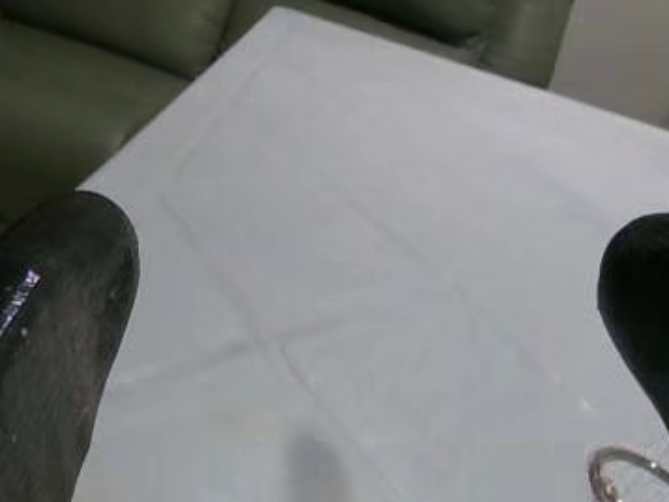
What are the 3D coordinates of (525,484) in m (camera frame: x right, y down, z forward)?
(0.061, 0.074, 0.252)

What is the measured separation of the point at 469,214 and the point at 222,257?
0.612 feet

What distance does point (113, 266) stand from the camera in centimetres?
9.2

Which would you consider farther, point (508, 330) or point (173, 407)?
point (508, 330)

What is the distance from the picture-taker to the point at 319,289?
0.320 m

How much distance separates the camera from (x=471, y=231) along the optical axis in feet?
1.417

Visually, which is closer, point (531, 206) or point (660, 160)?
point (531, 206)

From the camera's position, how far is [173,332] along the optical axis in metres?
0.262

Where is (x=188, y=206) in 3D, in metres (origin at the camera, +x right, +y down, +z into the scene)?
(-0.067, -0.020, 0.347)

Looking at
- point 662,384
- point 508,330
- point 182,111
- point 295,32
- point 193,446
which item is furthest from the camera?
point 295,32

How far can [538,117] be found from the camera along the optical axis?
75.3 cm

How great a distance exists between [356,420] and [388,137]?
31.9cm

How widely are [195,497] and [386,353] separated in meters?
0.107

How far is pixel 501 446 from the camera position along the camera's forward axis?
0.265 metres

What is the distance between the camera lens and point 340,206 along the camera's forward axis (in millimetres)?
404

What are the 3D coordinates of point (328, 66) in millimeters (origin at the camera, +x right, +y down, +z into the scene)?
(-6, -165, 673)

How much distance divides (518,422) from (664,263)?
201mm

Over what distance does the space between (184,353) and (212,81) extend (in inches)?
12.40

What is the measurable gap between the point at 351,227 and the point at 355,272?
0.149 ft

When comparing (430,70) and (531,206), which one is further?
(430,70)

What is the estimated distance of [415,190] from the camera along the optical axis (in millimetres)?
463

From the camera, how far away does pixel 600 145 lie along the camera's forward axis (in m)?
0.727

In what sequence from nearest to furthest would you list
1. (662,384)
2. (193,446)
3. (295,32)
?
(662,384) → (193,446) → (295,32)
